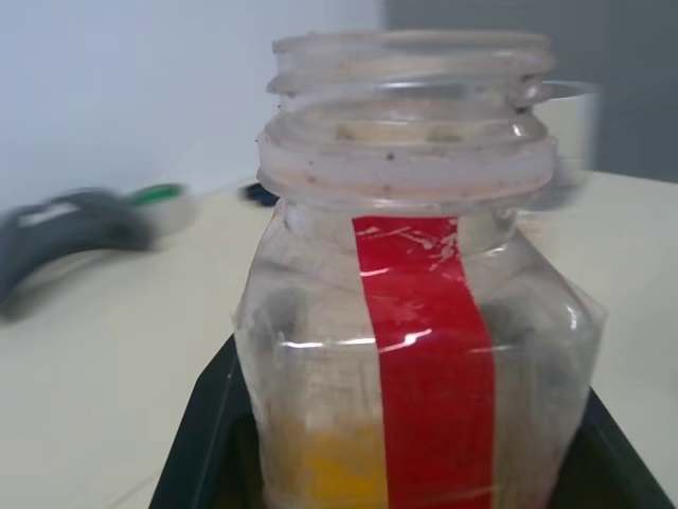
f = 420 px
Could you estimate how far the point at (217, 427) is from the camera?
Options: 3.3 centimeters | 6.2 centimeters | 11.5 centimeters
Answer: 6.2 centimeters
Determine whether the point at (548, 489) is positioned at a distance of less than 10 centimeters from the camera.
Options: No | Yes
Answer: Yes
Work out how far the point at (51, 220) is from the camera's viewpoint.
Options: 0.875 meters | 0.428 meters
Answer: 0.428 meters
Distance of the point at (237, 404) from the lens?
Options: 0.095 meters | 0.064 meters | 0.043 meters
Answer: 0.064 meters
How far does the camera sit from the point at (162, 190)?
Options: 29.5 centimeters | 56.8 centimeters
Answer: 56.8 centimeters
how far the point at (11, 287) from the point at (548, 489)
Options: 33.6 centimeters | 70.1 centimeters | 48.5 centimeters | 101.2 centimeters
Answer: 48.5 centimeters
